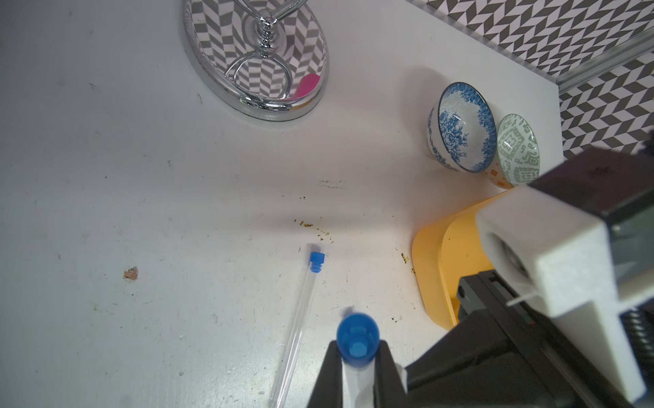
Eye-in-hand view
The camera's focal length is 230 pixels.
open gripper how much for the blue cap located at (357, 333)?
1.6 centimetres
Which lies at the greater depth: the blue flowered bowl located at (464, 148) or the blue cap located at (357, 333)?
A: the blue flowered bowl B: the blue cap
A
